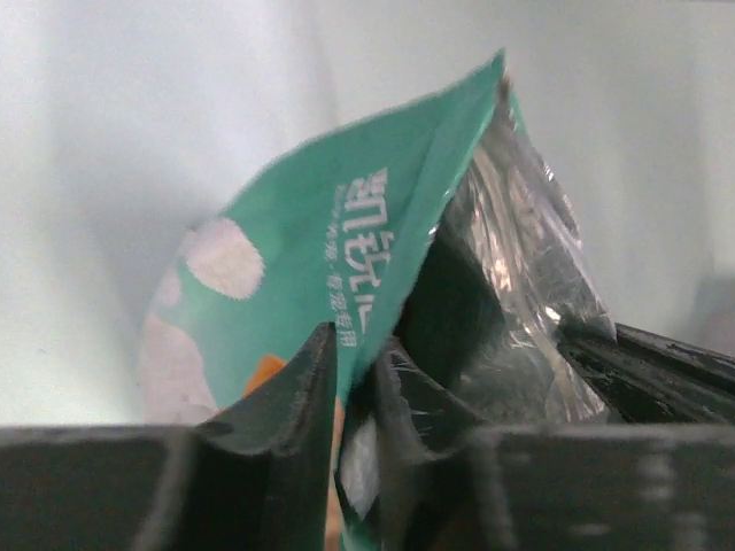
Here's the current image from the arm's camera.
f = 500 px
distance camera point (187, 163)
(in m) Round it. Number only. 0.45
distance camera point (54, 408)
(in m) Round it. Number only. 0.42
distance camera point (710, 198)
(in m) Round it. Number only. 0.59
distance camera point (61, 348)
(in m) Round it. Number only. 0.42
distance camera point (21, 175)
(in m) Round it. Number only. 0.42
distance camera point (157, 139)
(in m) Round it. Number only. 0.44
